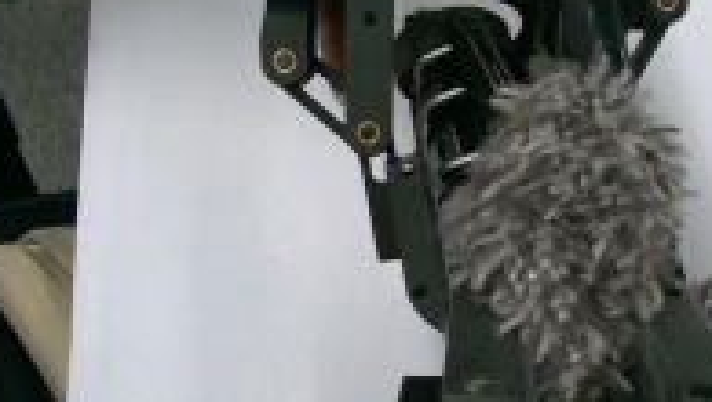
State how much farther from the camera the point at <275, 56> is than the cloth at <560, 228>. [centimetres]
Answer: 8.3
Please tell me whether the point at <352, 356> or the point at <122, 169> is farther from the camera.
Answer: point at <122, 169>
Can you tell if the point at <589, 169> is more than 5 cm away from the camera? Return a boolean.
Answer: True
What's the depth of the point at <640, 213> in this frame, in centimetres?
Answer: 9.0
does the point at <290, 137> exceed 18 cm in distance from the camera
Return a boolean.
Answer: True
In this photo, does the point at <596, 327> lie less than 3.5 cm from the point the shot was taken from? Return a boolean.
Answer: False
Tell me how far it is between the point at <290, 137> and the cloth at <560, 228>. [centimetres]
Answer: 22.0
